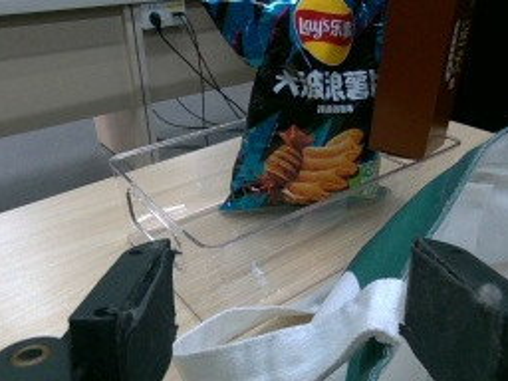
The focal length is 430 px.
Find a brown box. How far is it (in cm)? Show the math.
Position in the image: (429, 24)
Edges: (379, 71), (457, 81)
Size in pixels = sqrt((457 - 379)**2 + (81 - 71)**2) = 79 px
Physical size ~ 6.1 cm
Depth = focal length * physical size / size in pixels = 430 * 6.1 / 79 = 33.2 cm
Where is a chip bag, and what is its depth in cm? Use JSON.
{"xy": [308, 42], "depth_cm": 31.5}
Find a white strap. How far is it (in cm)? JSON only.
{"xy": [262, 368], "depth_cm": 13.3}
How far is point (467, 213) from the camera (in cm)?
24.9
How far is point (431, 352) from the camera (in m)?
0.092
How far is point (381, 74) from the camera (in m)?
0.334
